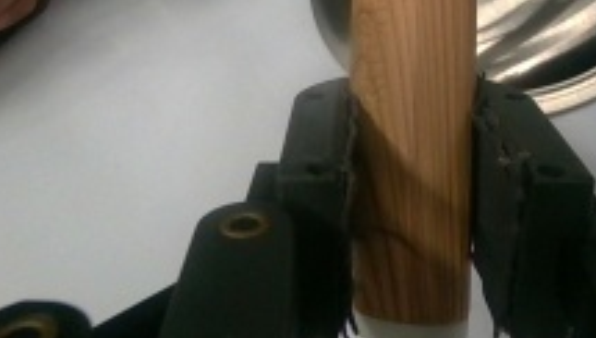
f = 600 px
* **the surface at x=381, y=289 camera depth:** 9.7 cm
* **viewer distance to the surface at x=408, y=29:** 9.2 cm
* **range to the surface at x=106, y=275:** 23.0 cm
* **depth at the surface at x=264, y=117:** 23.3 cm
